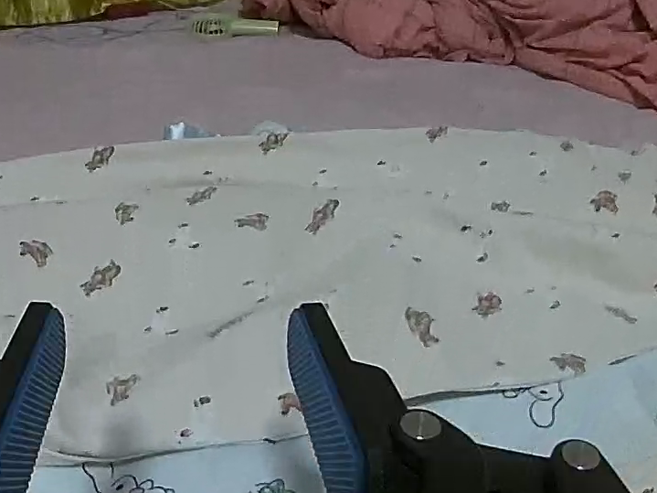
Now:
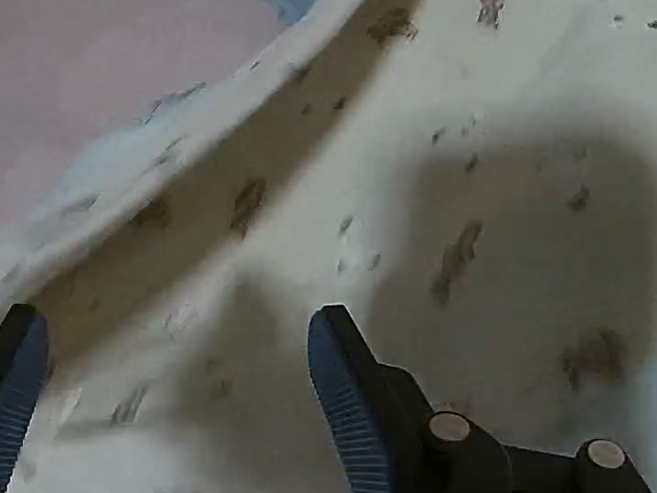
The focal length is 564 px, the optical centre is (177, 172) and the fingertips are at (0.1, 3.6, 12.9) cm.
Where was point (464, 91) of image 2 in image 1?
[278, 262]
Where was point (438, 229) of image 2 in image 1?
[222, 314]
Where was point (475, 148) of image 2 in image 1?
[269, 292]
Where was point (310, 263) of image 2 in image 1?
[125, 325]
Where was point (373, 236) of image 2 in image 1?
[178, 319]
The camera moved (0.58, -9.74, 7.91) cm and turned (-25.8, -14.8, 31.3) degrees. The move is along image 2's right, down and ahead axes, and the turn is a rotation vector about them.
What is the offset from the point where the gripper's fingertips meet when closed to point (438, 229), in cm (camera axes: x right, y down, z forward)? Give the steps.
In image 1: (222, 314)
Lens distortion: noticeable, but triangulation still works here
With the camera's turn undone = (222, 314) rotated by (25.8, 14.8, -31.3) degrees = (372, -22)
Shift in y = -22 − 229 = -251 px
Pixels from centre = -22 − 172 = -194 px
Depth = (focal length × move down − pixels from centre × move ahead) / shift = (564 × (-9.74) − (-194) × 7.91) / (-251) = (-5493.36 − (-1534.54)) / (-251) = -3958.82 / (-251) = 15.8 cm
Right of the camera ≈ 7.9 cm
Down from the camera ≈ 1.7 cm
Offset = (right, down, depth) − fingertips = (7.9, 1.7, 15.8) − (0.1, 3.6, 12.9) = (7.8, -1.9, 2.9) cm
If I closed now, would that point be between the fingertips? no
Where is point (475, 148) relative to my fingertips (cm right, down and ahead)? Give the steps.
In image 1: (269, 292)
Lens distortion: noticeable, but triangulation still works here
With the camera's turn undone = (269, 292) rotated by (25.8, 14.8, -31.3) degrees = (412, -74)
Shift in y = -74 − 148 = -222 px
Pixels from centre = -74 − 172 = -246 px
Depth = (focal length × move down − pixels from centre × move ahead) / shift = (564 × (-9.74) − (-246) × 7.91) / (-222) = (-5493.36 − (-1945.86)) / (-222) = -3547.5 / (-222) = 16.0 cm
Right of the camera ≈ 9.5 cm
Down from the camera ≈ -0.7 cm
Offset = (right, down, depth) − fingertips = (9.5, -0.7, 16.0) − (0.1, 3.6, 12.9) = (9.4, -4.3, 3.1) cm
If I closed now, would that point be between the fingertips? no
